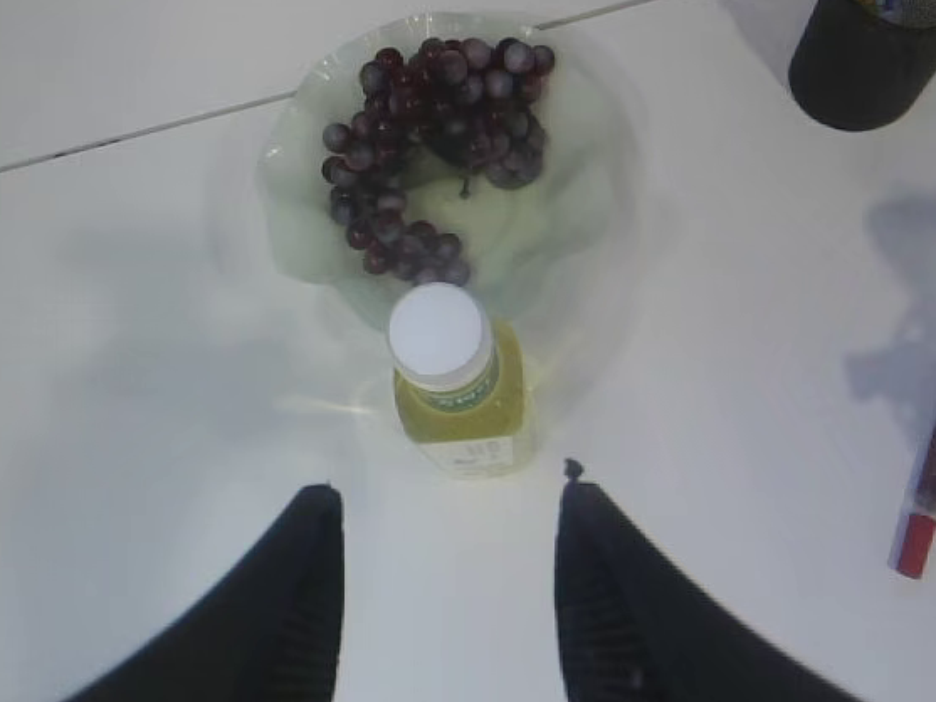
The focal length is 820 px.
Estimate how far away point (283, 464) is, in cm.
52.6
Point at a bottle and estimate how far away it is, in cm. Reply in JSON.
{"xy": [459, 380], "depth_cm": 32.2}
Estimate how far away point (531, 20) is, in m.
0.599
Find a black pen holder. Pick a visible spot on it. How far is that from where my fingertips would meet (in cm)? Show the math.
Where the fingertips would meet: pixel (449, 545), depth ≈ 12.0 cm
Black pen holder: pixel (862, 68), depth ≈ 48.4 cm
Ahead = object depth - fingertip depth = 48.4 - 12.0 = 36.4 cm
Right of the fingertips ≈ 24.7 cm
Down from the fingertips ≈ -18.2 cm
Straight-line distance = sqrt(ahead^2 + right^2 + down^2) = sqrt(36.4^2 + 24.7^2 + (-18.2)^2) = 47.6 cm
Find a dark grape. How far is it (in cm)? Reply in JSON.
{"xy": [478, 52], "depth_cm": 48.3}
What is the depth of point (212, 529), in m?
0.520
